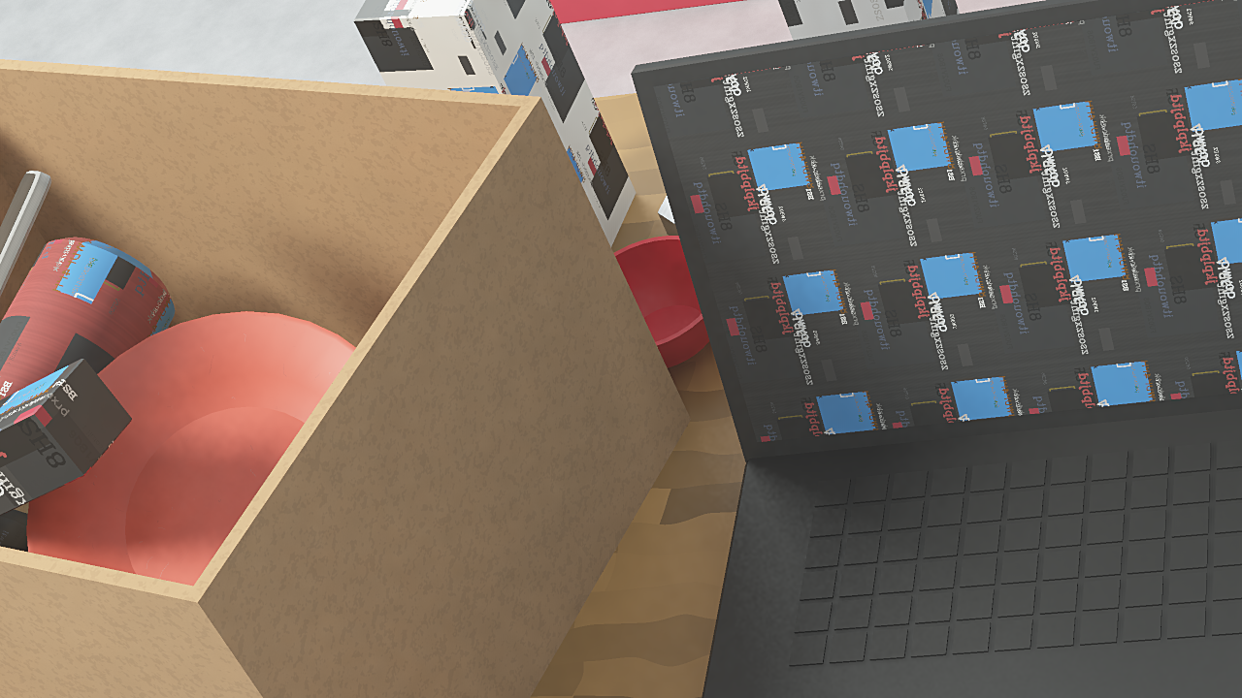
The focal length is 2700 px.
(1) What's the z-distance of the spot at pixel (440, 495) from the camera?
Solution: 3.9 feet
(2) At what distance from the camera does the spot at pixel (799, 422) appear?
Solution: 4.3 feet
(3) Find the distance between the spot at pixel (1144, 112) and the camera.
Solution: 3.9 feet
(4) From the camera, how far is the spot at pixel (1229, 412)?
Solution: 4.1 feet
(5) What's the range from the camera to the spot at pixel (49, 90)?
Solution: 4.6 feet
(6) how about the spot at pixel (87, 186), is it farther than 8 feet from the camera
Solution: No
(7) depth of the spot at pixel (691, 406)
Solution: 4.5 feet
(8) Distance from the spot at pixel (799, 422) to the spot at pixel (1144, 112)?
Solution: 0.8 feet
